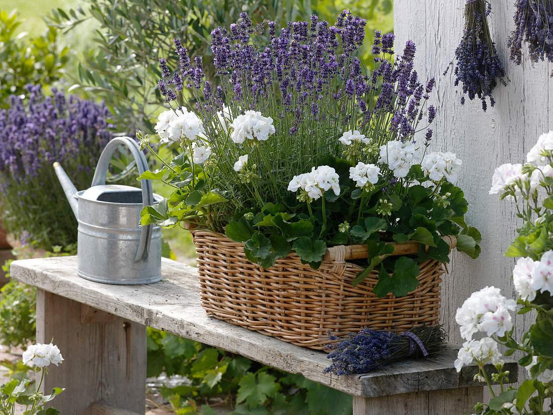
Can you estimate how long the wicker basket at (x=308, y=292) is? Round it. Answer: about 0.4 m
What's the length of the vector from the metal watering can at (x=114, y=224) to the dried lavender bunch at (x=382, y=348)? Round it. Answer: about 0.8 m
